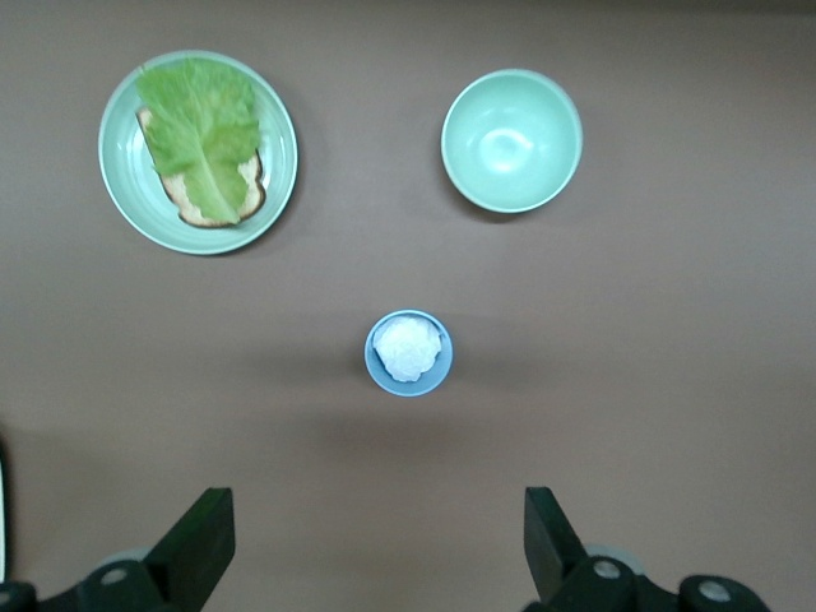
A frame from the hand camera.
Measured from the camera, the lettuce leaf is 19.0 inches away.
Moving straight along its axis, the tool tip reaches the level of the green bowl at (511, 130) after 14.5 inches.
Taken left-right from the claw, the green bowl at (511, 130) is located 4.5 inches to the right.
The horizontal offset in the image from the tool tip to the lettuce leaf is 7.8 inches to the left.
